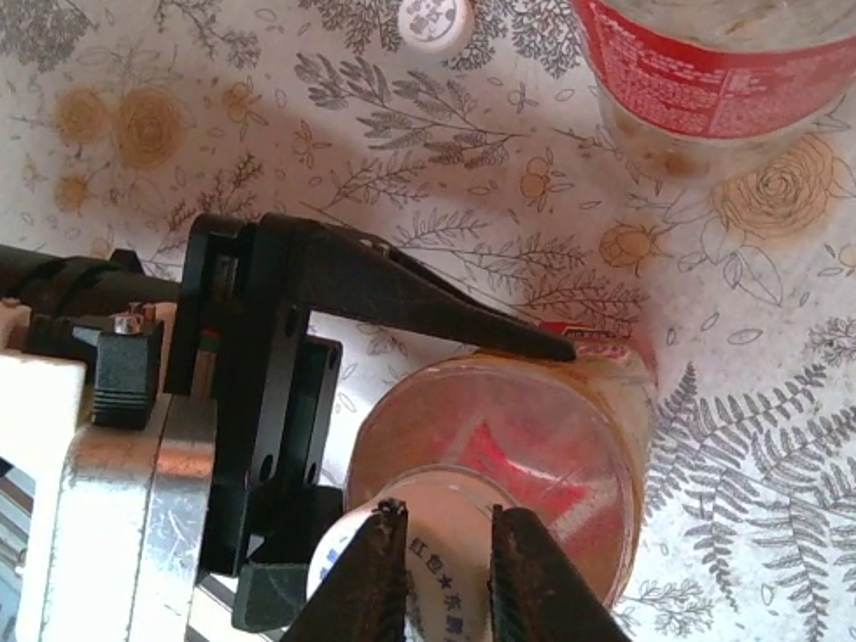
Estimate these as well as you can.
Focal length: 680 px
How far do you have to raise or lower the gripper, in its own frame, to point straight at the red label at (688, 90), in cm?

The TCP, moving up or down in the tool frame to center on the red label at (688, 90), needs to go 5.3 cm up.

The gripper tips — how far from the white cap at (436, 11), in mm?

Estimated at 232 mm.

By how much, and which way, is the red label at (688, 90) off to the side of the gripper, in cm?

4.3 cm right to line up with the red label at (688, 90).

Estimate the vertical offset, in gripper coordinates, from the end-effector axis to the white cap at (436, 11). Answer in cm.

The up/down offset of the white cap at (436, 11) from the tool axis, in the tool frame, is 5.8 cm up.

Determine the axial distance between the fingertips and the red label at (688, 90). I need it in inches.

Roughly 2.2 in.

